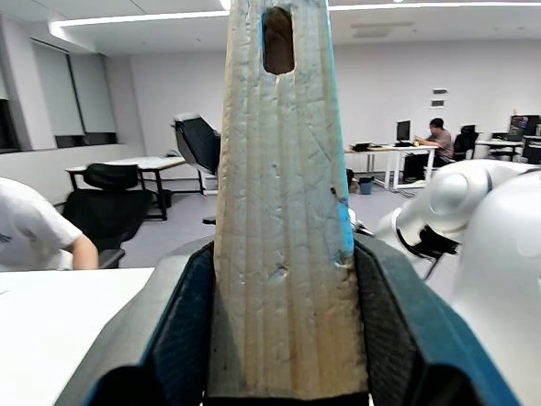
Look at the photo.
Find the distance between the spot at column 296, row 245 and the camera. -> The spot at column 296, row 245 has a depth from the camera of 7.7 centimeters.
How much distance separates the camera from the spot at column 231, row 129? -> Relative to the camera, the spot at column 231, row 129 sits at a depth of 9.1 centimeters.
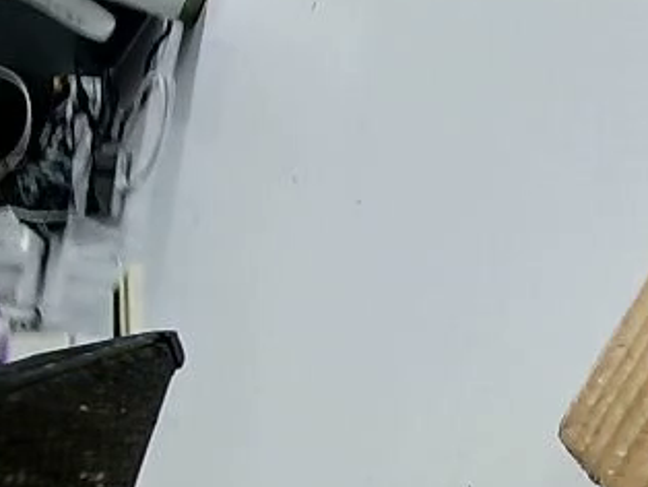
Find the distance between the spot at column 562, row 322 and the camera. -> The spot at column 562, row 322 has a depth from the camera of 16.0 centimeters.
How much distance separates the camera from the spot at column 36, row 362? -> Relative to the camera, the spot at column 36, row 362 sits at a depth of 8.3 centimeters.
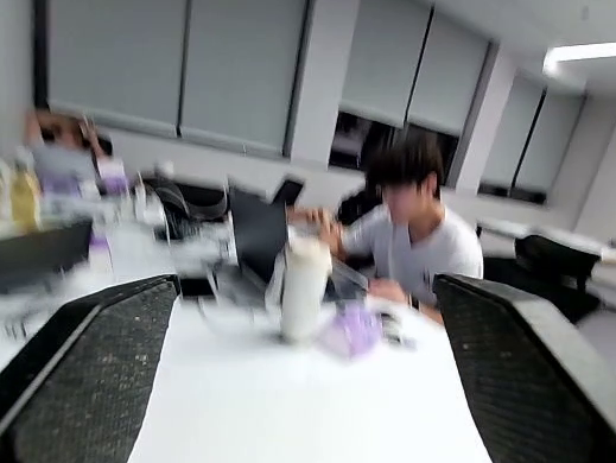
Find the distance between the spot at column 449, row 262 and the camera. -> The spot at column 449, row 262 has a depth from the camera of 98.9 centimeters.
How much distance separates the camera from the spot at column 120, row 346? -> Relative to the camera, the spot at column 120, row 346 sits at a depth of 6.8 centimeters.
